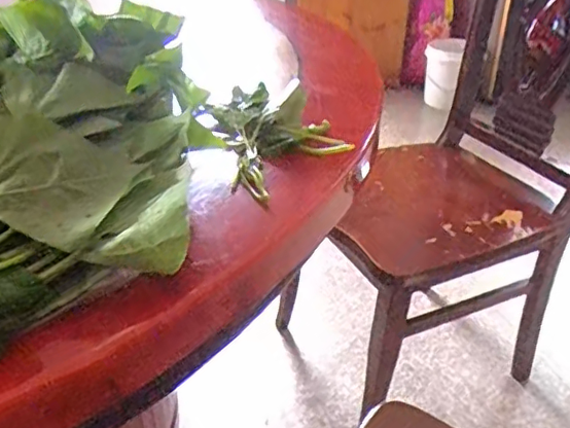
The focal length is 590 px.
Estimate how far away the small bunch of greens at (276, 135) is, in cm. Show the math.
Edges: (231, 188), (329, 125)
True size ≈ 9.5 cm
Size in the image = √((329 − 231)² + (188 − 125)²) = 117 px
Depth = focal length × true size ÷ size in the image = 590 × 9.5 ÷ 117 = 47.9 cm
